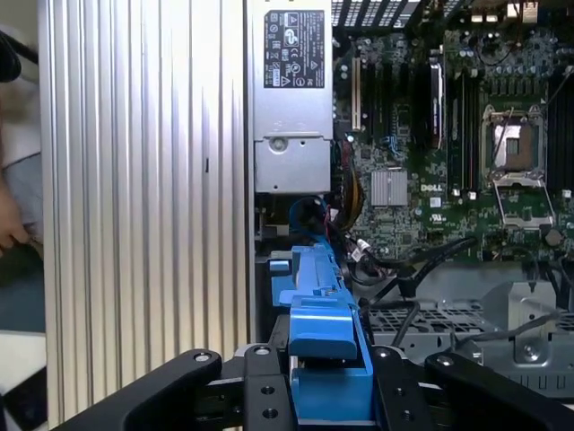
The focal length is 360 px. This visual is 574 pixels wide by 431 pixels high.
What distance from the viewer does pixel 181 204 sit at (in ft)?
1.509

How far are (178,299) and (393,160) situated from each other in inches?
12.83

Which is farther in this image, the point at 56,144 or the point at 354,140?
the point at 56,144

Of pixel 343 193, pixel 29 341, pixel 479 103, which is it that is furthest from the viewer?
pixel 29 341

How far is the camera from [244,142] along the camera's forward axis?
289mm

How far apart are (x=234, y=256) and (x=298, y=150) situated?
0.706 feet

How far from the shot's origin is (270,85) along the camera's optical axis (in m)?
0.289

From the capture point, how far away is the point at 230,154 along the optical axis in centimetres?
45.8

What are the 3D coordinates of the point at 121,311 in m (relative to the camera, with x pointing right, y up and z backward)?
(-0.219, -0.121, -0.464)

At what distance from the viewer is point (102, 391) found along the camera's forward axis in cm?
46.6

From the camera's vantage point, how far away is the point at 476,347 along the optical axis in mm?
311

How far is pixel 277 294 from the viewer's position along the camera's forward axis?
0.988 feet

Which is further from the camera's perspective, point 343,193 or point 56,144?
point 56,144

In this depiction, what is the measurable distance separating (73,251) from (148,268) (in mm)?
102

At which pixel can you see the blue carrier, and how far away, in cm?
(318, 310), 11.7 cm

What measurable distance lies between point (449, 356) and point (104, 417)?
10.1 cm

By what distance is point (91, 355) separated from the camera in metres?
0.466

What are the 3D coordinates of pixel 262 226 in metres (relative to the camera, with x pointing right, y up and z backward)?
(-0.023, -0.007, -0.322)
